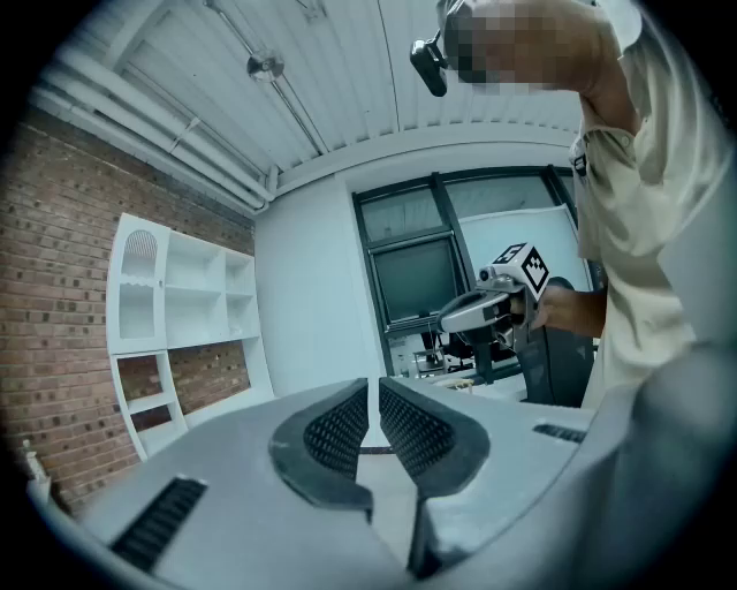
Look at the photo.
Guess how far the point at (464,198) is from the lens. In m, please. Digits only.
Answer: 1.66
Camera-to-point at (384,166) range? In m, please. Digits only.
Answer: 1.48
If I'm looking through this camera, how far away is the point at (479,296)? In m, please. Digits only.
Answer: 0.25
